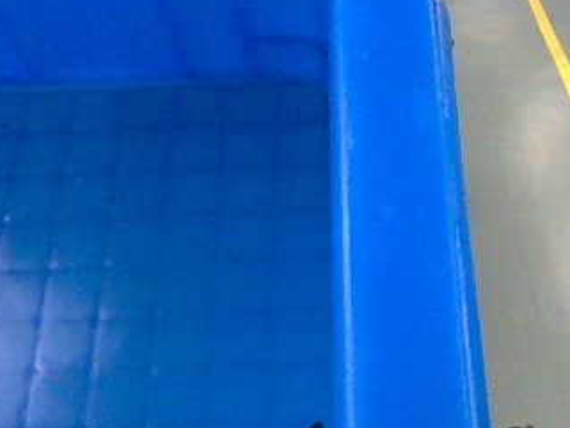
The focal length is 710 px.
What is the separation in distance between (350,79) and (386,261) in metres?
0.029

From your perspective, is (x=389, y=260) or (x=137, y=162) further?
(x=137, y=162)

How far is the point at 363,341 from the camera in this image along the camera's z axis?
82mm

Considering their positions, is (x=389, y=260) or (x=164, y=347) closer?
(x=389, y=260)

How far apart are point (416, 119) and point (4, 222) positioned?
9.03 inches

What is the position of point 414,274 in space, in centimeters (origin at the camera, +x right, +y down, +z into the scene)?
(1.6, 0.7, 8.6)

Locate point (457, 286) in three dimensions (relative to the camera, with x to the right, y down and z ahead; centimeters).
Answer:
(2.1, 0.9, 8.4)

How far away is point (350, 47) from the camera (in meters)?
0.105

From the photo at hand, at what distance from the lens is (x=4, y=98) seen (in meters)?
0.315

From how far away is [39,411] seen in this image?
24.8 cm

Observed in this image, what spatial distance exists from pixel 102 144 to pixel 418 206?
0.229m

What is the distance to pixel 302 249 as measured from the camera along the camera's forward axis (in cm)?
26.6

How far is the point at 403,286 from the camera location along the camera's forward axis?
0.279ft

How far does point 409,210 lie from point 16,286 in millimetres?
219

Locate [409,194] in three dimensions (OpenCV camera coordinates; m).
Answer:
(0.016, -0.002, 0.091)

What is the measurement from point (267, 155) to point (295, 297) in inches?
2.41

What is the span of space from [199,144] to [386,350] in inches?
8.68

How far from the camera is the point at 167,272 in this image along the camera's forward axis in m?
0.269

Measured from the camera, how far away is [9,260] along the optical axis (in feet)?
0.918

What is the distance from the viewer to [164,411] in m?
0.243

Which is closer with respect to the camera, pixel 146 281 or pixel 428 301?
pixel 428 301
